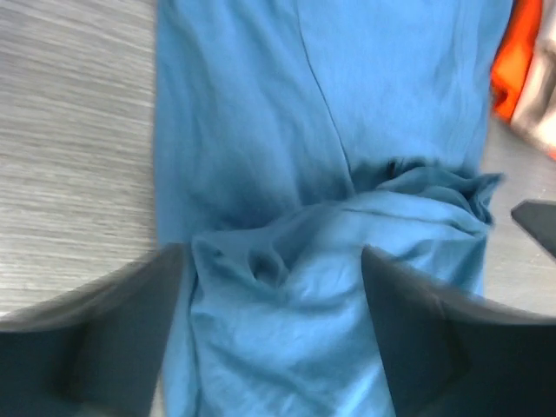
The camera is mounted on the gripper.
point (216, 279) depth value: 17.7 cm.
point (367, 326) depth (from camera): 21.6 cm.
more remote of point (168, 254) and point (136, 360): Point (168, 254).
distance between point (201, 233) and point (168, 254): 4.9 cm.
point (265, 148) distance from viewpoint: 18.9 cm.
